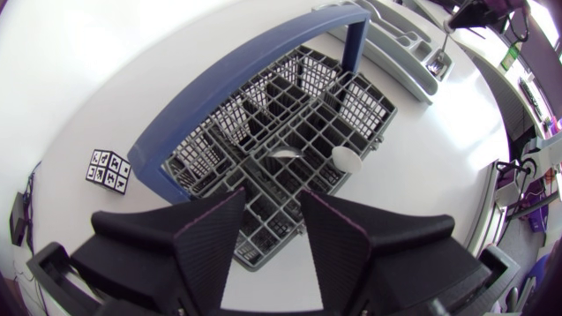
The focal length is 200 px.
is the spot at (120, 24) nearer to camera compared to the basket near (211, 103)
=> No
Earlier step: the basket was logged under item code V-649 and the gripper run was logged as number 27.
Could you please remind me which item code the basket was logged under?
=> The basket was logged under item code V-649.
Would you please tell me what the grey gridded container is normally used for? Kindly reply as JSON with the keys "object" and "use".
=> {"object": "cutlery basket", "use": "holding cutlery, typically while it is washed in a dishwasher"}
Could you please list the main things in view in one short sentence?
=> In view are a gridded basket, a blue handle, pale utensils, a grey tray, a marker cube, a white table and black gripper fingers.
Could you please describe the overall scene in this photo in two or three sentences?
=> A grey plastic cutlery basket with a blue handle sits on a white table, with a couple of pale utensils resting in it. A grey tray and a small cube with black-and-white markers are nearby. The dark fingers of a gripper reach in from the bottom of the view.
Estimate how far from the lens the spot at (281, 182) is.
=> The distance between the lens and the spot at (281, 182) is 16.4 cm.
